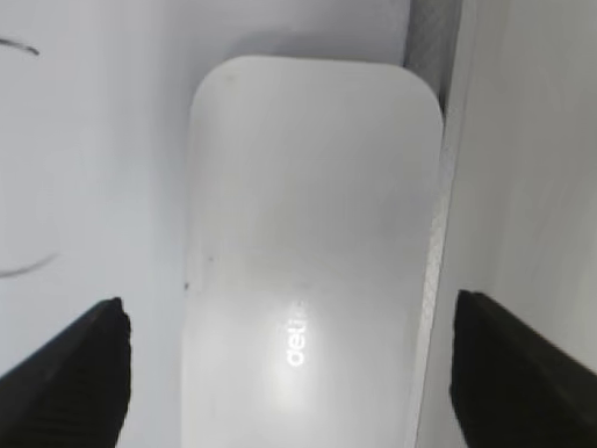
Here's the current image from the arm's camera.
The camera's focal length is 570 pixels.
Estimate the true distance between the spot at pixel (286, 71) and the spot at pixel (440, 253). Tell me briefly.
Roughly 7.8 cm in a straight line.

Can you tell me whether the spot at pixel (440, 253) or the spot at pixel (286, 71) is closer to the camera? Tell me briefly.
The spot at pixel (286, 71) sits closer.

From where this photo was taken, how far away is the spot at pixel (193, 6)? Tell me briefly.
The depth is 16.5 cm.

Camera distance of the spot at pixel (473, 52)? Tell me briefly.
Depth: 16.7 cm.

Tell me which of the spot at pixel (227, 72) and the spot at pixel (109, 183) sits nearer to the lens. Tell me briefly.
I'd say the spot at pixel (227, 72).

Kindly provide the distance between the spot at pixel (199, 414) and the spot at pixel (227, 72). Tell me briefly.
9.8 cm or so.

